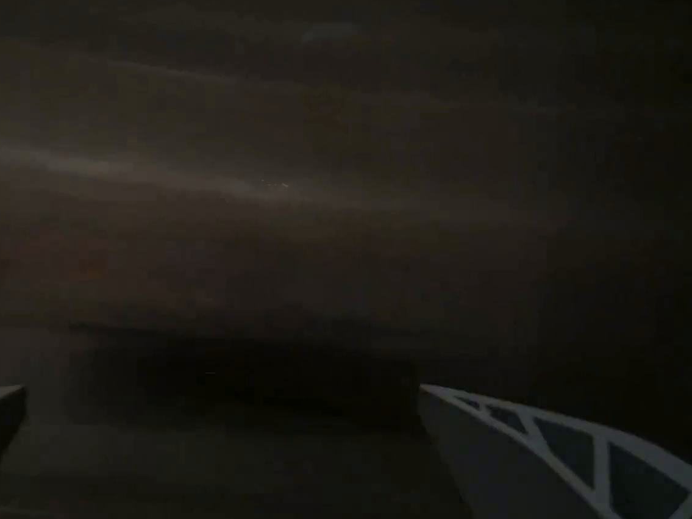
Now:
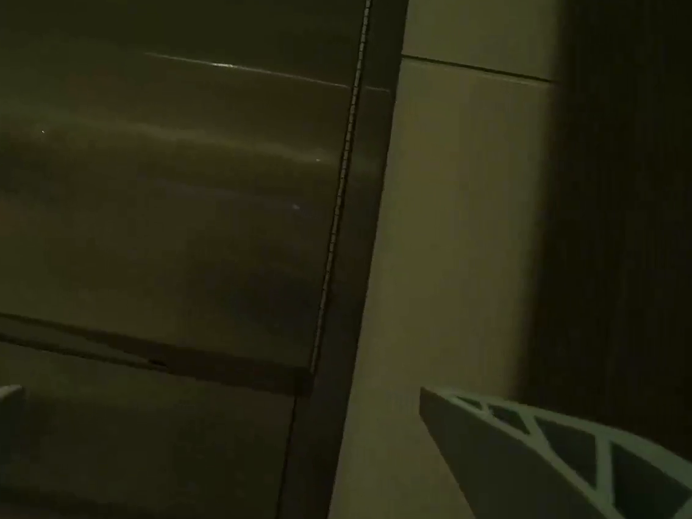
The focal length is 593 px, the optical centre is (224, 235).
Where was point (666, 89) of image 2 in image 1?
out of view
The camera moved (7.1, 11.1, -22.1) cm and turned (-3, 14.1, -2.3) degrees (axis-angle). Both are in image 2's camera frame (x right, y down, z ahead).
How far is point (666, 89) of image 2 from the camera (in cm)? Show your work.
In image 1: out of view, so can't triangulate
Depth by eye ≈ 15.2 cm
